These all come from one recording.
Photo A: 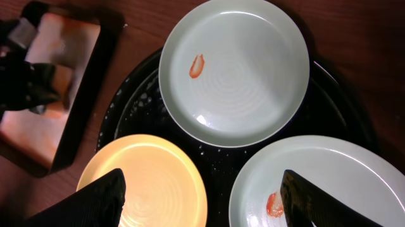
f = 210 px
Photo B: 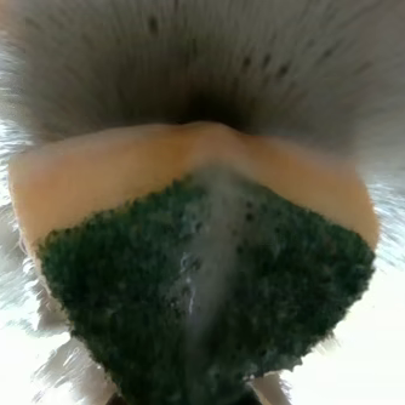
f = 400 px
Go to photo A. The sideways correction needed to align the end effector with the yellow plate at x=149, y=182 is 0.074 meters left.
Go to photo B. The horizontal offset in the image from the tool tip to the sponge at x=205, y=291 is 0.005 meters right.
